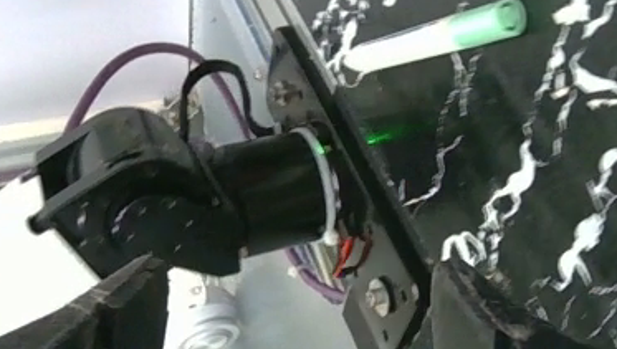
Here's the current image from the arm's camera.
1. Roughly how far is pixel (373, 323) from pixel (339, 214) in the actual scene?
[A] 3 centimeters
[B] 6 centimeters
B
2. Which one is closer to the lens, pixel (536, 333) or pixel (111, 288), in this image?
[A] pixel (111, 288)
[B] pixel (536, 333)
B
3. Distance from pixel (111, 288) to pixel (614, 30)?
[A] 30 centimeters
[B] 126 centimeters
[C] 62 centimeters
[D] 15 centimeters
D
